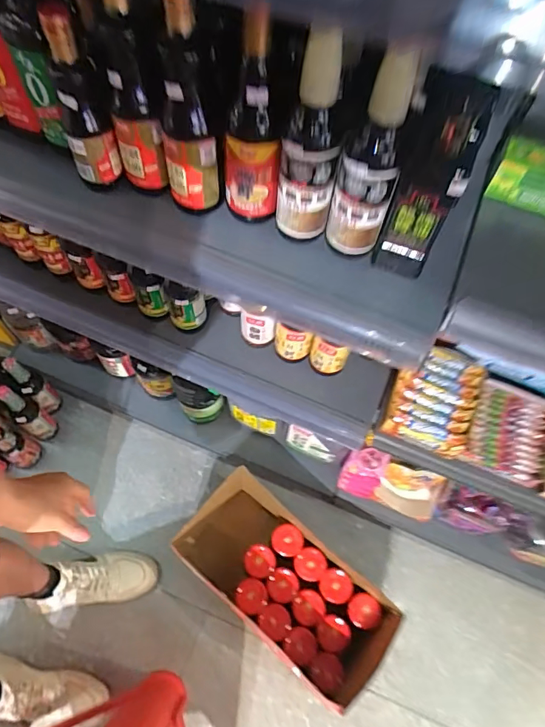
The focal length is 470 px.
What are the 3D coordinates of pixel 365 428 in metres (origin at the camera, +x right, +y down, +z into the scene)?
(0.171, 0.120, 0.860)

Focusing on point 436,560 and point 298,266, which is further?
point 436,560

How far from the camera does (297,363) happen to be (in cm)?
88.4

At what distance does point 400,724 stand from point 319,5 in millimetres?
1246

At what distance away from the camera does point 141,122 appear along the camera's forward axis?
536 mm

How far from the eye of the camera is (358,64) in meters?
0.482

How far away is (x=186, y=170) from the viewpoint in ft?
1.868

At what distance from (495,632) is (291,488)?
0.565 metres

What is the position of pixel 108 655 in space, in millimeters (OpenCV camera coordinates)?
(-365, 650, 1041)

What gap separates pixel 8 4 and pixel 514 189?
655 millimetres

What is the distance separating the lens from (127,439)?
4.213 ft

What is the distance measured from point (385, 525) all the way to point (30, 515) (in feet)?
3.048

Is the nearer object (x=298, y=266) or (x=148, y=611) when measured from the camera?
(x=298, y=266)

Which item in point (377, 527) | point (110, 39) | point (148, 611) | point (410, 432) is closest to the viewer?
point (110, 39)

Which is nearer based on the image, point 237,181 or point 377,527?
point 237,181

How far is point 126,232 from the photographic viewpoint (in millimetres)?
596

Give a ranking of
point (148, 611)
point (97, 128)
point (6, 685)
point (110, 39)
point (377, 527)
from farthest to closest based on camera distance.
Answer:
point (377, 527) > point (148, 611) > point (6, 685) > point (97, 128) > point (110, 39)

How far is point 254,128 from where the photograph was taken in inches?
19.75

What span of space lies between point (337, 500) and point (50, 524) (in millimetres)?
747

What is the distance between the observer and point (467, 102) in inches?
15.80

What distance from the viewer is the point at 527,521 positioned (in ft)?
3.434

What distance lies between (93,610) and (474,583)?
90.0cm

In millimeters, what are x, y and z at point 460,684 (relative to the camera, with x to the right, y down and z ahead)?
(413, 706, 1027)
